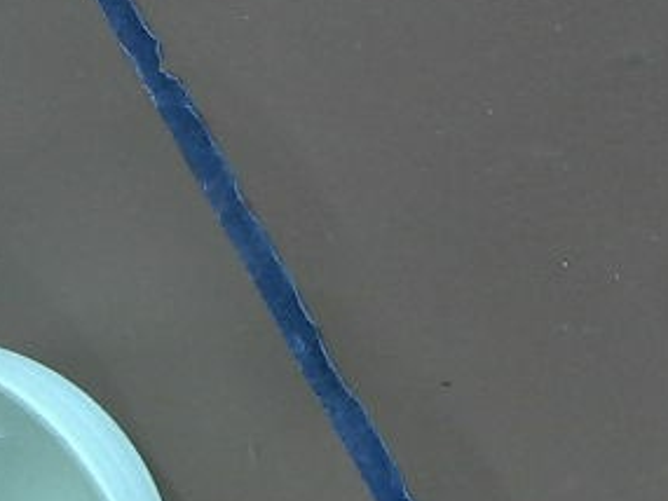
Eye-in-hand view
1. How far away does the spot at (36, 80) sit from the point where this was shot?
Roughly 29.8 cm
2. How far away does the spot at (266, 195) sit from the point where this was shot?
Roughly 28.5 cm
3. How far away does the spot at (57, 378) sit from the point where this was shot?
Roughly 27.8 cm
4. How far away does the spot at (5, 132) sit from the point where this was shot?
Roughly 30.3 cm
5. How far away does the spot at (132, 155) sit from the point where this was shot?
Roughly 29.4 cm
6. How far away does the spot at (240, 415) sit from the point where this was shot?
Roughly 29.6 cm
